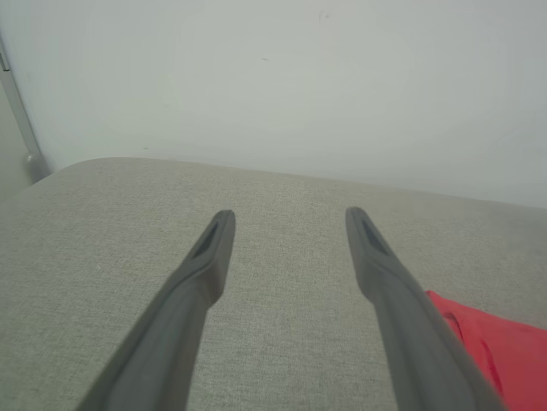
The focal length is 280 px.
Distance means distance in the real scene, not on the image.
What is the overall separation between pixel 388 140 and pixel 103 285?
1.903ft

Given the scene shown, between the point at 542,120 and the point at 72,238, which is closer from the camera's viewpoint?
the point at 72,238

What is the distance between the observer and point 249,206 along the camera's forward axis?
387 mm

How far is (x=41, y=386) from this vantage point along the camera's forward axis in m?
0.199

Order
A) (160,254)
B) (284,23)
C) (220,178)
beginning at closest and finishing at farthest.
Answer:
(160,254)
(220,178)
(284,23)

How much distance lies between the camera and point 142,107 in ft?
2.139

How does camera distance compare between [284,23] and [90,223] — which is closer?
[90,223]

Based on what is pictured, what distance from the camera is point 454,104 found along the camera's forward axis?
1.799 ft

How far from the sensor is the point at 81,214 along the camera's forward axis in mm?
357

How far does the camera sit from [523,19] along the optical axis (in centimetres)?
45.0

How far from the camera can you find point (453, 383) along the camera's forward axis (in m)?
0.050

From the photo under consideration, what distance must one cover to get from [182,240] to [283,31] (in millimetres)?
439

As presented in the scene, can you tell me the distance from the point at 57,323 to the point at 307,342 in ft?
0.653

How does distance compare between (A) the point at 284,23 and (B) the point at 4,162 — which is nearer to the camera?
(A) the point at 284,23

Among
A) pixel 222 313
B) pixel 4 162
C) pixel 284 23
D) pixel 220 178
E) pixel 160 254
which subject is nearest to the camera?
pixel 222 313

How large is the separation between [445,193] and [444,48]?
0.339 m

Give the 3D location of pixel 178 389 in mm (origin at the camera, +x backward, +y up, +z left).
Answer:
(-62, -39, 20)

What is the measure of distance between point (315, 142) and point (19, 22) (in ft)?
2.163

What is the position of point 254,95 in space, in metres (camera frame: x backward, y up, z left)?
(-0.598, 0.237, 0.039)

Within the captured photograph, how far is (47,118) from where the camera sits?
27.67 inches

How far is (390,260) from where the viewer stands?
7.6 cm

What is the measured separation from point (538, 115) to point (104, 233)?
32.40 inches

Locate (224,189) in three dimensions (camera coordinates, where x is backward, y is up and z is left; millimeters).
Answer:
(-426, 25, 72)
